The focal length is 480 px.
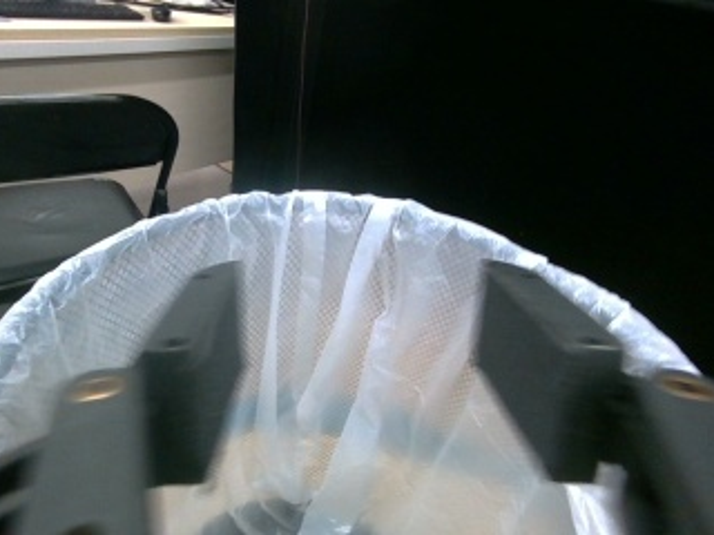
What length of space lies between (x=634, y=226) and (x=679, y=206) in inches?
3.14

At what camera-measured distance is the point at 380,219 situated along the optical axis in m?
0.249

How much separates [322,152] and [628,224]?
2.368 ft

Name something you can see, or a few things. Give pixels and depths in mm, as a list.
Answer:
- white liner (333, 335): 266 mm

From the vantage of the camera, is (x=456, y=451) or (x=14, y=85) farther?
(x=14, y=85)

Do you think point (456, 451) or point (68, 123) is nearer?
point (456, 451)

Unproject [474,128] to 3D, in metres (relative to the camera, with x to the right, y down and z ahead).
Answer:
(0.258, -0.311, 1.103)

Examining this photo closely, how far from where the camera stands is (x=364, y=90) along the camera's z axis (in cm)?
118.8

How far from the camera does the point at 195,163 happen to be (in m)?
1.861

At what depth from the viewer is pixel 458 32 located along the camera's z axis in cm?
106.4

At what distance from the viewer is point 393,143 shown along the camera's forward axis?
1188 millimetres

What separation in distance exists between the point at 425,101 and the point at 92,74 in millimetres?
975

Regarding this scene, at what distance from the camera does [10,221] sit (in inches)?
39.35

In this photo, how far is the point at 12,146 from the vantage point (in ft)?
2.448

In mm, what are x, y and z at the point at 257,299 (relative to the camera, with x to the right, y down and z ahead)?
(-51, 17, 245)

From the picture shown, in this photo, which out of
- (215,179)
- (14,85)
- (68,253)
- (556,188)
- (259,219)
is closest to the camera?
(259,219)

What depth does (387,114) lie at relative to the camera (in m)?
1.180

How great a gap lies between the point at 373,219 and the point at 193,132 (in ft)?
5.648
